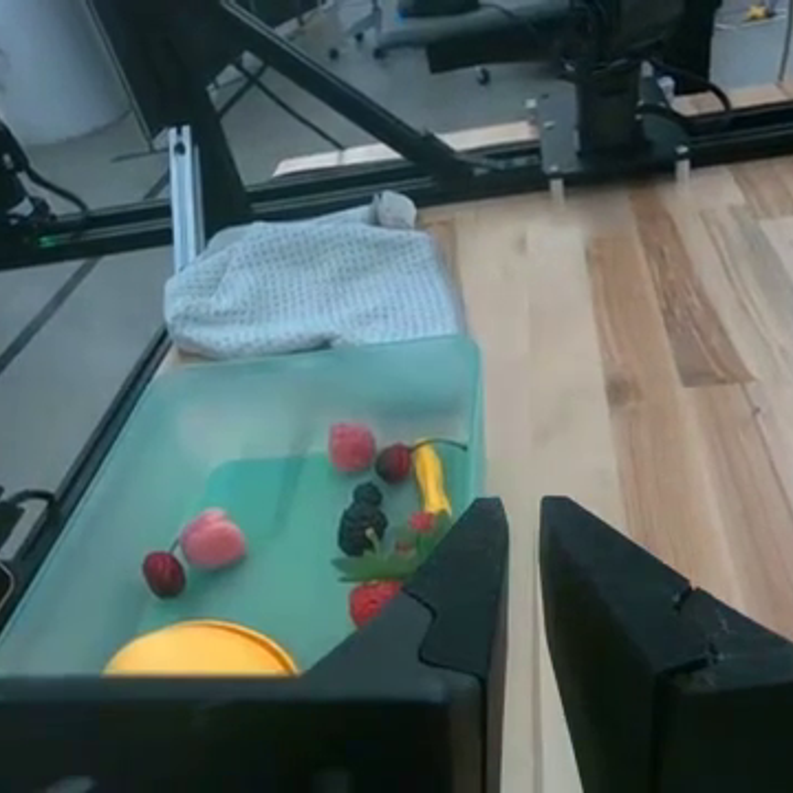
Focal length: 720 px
(1) For alignment with the red strawberry at (351,437), would you move the gripper left or right? Use a full sentence.
Solution: In the photo, the red strawberry at (351,437) is found to the left of the gripper.
(2) How far does the hand have to reach forward to get level with the red strawberry at (351,437)? A rough figure will do. Use a full sentence.
Solution: Only counting the approach direction, the red strawberry at (351,437) is forward of the fingertip plane by 272 mm.
